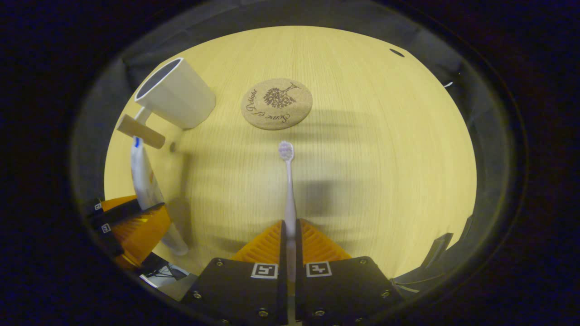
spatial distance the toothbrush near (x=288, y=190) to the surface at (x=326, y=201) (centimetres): 4.4
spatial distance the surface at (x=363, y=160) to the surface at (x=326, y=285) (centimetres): 15.4
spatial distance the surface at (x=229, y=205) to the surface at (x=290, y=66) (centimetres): 26.5
